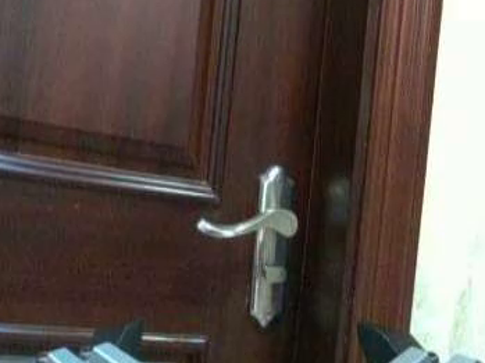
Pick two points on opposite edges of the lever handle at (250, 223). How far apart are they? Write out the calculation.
Actual size: about 11.1 cm
Opposite edges: (197, 225), (296, 222)
Size in pixels = sqrt((296 - 197)^2 + (225 - 222)^2) = 99 px
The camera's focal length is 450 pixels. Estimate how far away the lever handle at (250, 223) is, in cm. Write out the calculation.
Depth = focal length * actual size / size in pixels = 450 * 11.1 / 99 = 50.5 cm
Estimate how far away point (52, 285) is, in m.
0.463
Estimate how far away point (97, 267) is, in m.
0.475
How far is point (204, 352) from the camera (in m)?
0.509
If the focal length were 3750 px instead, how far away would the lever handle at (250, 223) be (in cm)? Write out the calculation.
Depth = focal length * actual size / size in pixels = 3750 * 11.1 / 99 = 420.5 cm
